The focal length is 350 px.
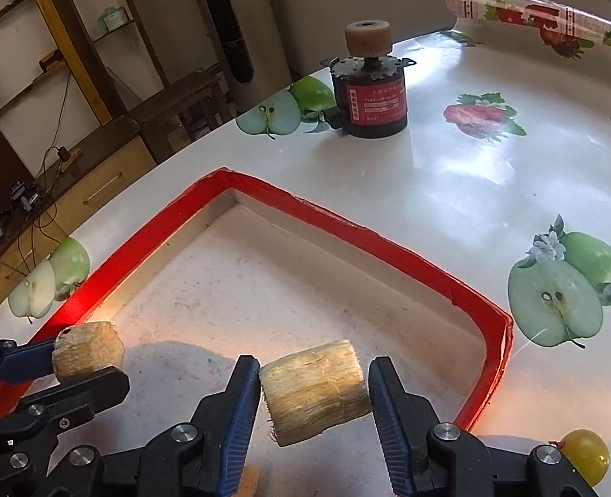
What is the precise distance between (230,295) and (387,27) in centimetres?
21.0

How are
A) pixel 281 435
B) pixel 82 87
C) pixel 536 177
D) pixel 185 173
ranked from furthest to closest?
pixel 82 87 → pixel 185 173 → pixel 536 177 → pixel 281 435

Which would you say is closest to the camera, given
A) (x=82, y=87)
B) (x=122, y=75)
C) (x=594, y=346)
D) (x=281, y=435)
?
(x=281, y=435)

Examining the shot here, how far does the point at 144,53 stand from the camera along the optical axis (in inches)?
61.50

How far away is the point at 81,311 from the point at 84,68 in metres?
1.85

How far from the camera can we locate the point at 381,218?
0.705 ft

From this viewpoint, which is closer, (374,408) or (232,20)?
(374,408)

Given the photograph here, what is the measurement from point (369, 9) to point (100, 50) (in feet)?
4.41

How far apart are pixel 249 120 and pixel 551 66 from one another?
1.221 feet

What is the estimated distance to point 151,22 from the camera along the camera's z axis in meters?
1.50

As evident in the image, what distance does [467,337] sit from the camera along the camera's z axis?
14.9 cm

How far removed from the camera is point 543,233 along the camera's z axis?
17.9 centimetres

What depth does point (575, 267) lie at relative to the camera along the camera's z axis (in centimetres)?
15.9

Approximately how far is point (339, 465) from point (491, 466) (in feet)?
0.29

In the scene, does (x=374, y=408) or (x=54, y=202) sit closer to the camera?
(x=374, y=408)

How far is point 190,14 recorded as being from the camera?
1569 millimetres

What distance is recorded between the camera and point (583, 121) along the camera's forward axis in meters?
0.24

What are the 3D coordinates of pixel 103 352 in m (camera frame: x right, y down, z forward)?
(-0.092, 0.045, 0.136)

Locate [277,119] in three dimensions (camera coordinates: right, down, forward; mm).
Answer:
(-25, -114, 298)

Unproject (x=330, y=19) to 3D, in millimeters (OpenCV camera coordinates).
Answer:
(119, -1149, 1498)

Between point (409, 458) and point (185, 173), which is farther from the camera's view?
point (185, 173)

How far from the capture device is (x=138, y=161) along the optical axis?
1.55 metres

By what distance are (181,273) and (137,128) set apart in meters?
1.61
